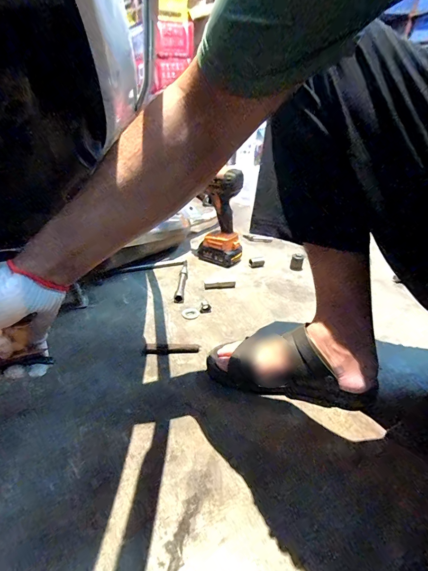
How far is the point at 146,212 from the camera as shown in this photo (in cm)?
33.1

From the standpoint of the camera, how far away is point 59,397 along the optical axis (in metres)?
0.454

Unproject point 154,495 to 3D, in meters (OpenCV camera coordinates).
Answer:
(-0.073, 0.258, 0.346)

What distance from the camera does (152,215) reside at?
335 mm

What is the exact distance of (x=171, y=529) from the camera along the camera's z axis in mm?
312

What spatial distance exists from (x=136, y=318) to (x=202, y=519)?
0.418 m

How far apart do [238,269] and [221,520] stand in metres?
0.632

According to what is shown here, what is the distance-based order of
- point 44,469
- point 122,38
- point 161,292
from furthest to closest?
point 161,292 > point 122,38 > point 44,469

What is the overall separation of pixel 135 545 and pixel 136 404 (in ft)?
0.602

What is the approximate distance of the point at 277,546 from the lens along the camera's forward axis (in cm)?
30.8

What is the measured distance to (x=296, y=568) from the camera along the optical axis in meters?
0.294

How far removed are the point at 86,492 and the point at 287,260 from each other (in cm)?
72.7

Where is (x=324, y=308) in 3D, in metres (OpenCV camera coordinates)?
(0.159, 0.036, 0.461)

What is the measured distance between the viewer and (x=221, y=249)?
0.857 metres

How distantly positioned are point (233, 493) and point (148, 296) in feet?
1.573

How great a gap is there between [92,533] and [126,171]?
0.386m

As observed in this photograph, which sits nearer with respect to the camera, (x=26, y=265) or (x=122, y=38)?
(x=26, y=265)

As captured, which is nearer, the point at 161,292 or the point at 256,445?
the point at 256,445

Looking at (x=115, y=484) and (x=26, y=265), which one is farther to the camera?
(x=115, y=484)

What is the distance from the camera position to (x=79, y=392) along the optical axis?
1.524 ft

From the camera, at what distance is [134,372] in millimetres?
511

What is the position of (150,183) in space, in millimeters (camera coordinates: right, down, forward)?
(-66, -101, 318)

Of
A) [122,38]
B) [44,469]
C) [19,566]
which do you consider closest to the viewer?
[19,566]
